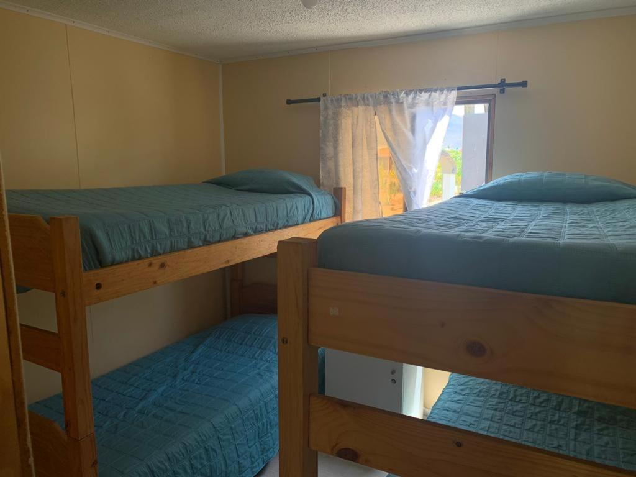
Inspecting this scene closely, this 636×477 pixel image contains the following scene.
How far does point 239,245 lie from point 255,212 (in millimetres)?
220

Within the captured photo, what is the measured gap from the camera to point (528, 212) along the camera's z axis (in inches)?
64.7

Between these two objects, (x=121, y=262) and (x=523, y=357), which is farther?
(x=121, y=262)

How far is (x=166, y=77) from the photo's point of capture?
321 cm

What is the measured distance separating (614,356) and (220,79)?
11.7 feet

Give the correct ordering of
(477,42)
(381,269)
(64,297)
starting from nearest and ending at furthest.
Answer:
(381,269), (64,297), (477,42)

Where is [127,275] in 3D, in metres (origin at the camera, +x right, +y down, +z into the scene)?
(-0.70, 0.14, 1.62)

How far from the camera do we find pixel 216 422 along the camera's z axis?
2111 millimetres

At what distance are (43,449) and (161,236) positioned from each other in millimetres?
867

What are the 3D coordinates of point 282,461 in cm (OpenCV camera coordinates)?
(-8, 52, 103)

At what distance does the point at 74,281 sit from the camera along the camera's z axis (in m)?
1.40

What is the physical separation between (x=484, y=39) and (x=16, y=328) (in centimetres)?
294

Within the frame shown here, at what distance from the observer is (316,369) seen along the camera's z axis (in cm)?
101

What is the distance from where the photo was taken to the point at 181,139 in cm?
337

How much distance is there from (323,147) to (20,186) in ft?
6.18

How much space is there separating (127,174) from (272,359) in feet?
5.22

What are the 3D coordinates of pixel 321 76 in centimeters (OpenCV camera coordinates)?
(3, -120, 326)

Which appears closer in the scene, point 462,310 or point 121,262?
point 462,310

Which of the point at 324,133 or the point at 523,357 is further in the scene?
the point at 324,133

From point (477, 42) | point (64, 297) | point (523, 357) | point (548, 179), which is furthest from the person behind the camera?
point (477, 42)

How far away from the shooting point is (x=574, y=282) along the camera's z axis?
2.57 ft

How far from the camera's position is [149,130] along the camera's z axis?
10.3ft

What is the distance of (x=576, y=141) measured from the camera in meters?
2.58
